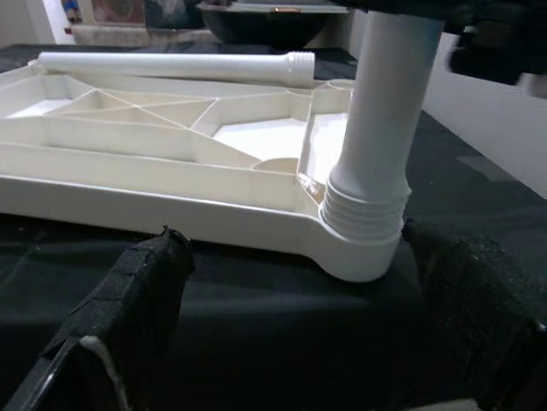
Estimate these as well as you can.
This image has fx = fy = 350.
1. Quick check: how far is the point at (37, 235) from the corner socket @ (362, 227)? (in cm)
22.1 centimetres
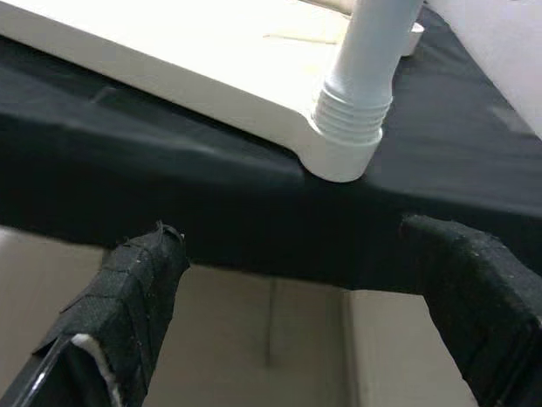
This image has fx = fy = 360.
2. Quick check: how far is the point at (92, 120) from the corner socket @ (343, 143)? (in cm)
19.7 centimetres
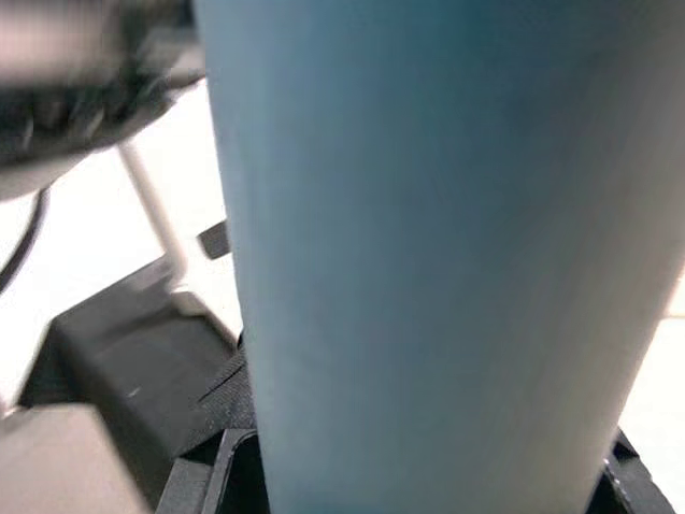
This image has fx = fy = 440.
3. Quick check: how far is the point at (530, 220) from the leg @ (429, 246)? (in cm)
1.0 centimetres
